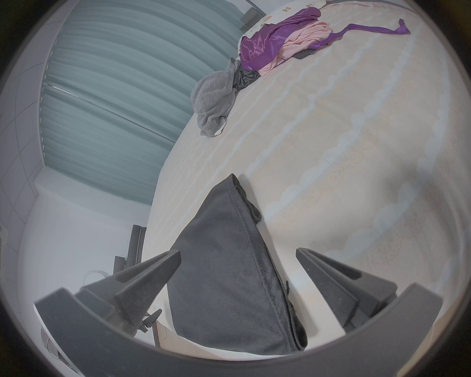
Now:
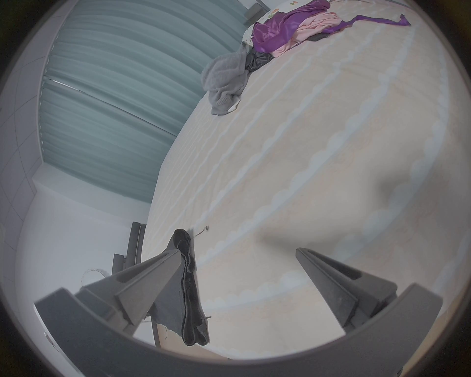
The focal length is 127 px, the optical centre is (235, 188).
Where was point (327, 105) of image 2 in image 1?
[291, 152]
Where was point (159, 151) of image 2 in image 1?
[158, 156]
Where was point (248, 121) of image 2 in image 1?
[228, 152]
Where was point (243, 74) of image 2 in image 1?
[231, 93]
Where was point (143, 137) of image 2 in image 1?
[142, 143]
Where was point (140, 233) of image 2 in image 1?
[140, 236]
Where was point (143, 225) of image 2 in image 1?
[144, 228]
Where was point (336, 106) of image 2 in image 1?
[299, 154]
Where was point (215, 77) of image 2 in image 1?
[202, 99]
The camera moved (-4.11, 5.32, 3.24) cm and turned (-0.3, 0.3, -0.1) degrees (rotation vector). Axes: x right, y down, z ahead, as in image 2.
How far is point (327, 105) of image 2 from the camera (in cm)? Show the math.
Match in image 1: (291, 152)
Lens distortion: too large to triangulate
Depth by eye ~ 11.4 cm
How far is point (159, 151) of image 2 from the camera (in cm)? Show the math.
Match in image 1: (158, 156)
Lens distortion: too large to triangulate
Depth by eye ~ 156.7 cm
